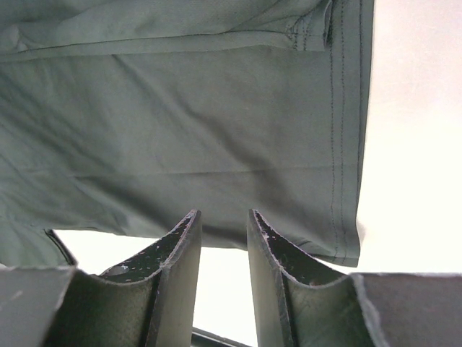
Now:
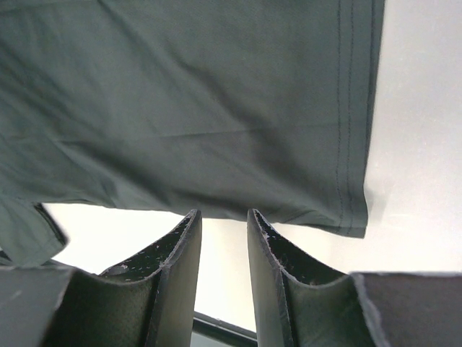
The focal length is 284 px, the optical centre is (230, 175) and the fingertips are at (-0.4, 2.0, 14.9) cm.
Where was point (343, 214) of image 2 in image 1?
[338, 246]
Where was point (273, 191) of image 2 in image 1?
[274, 224]
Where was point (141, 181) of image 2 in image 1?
[150, 213]
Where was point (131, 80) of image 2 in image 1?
[142, 124]
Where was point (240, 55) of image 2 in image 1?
[243, 106]
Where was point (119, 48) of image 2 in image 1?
[131, 95]
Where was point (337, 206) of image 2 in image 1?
[332, 238]
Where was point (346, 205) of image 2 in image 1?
[340, 238]
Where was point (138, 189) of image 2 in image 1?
[148, 220]
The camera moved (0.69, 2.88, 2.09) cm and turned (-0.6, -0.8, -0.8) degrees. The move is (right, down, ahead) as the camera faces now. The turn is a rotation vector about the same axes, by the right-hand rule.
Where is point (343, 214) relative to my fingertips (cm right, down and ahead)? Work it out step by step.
Match in image 1: (338, 246)
Lens distortion: small
Without the rotation = (338, 246) rotated by (0.6, 0.8, 0.8) degrees = (341, 245)
Disparity in y = 245 - 214 = 31 px
Pixels from centre = 245 - 175 = 70 px
Depth = (focal length * move down - pixels from centre * move ahead) / disparity = (284 * 2.88 - 70 * 2.09) / 31 = (817.92 - 146.3) / 31 = 671.62 / 31 = 21.7 cm
Right of the camera = (x - centre x) * depth / focal length = (343 - 230) * 21.7 / 284 = 8.6 cm
Down from the camera = (y - centre y) * depth / focal length = (214 - 175) * 21.7 / 284 = 3.0 cm
Offset = (right, down, depth) - fingertips = (8.6, 3.0, 21.7) - (-0.4, 2.0, 14.9) = (9.0, 1.0, 6.8) cm
Between the fingers? no
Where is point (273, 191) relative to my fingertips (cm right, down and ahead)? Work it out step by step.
Match in image 1: (274, 224)
Lens distortion: small
Without the rotation = (274, 224) rotated by (0.6, 0.8, 0.8) degrees = (277, 222)
Disparity in y = 222 - 191 = 31 px
Pixels from centre = 222 - 175 = 47 px
Depth = (focal length * move down - pixels from centre * move ahead) / disparity = (284 * 2.88 - 47 * 2.09) / 31 = (817.92 - 98.23) / 31 = 719.69 / 31 = 23.2 cm
Right of the camera = (x - centre x) * depth / focal length = (273 - 230) * 23.2 / 284 = 3.5 cm
Down from the camera = (y - centre y) * depth / focal length = (191 - 175) * 23.2 / 284 = 1.3 cm
Offset = (right, down, depth) - fingertips = (3.5, 1.3, 23.2) - (-0.4, 2.0, 14.9) = (3.9, -0.7, 8.3) cm
Between the fingers? no
